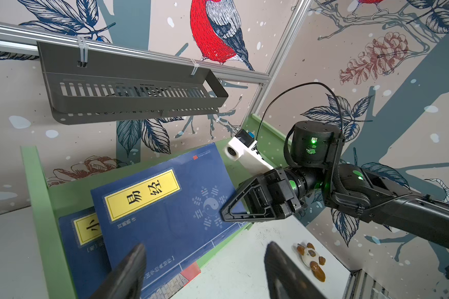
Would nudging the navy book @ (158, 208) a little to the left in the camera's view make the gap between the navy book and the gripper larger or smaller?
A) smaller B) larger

B)

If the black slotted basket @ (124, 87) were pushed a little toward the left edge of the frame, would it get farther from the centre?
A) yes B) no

A)

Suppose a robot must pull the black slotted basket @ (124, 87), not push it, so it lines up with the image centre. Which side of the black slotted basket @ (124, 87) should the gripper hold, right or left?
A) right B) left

A)

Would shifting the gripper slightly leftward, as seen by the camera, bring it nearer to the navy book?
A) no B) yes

B)

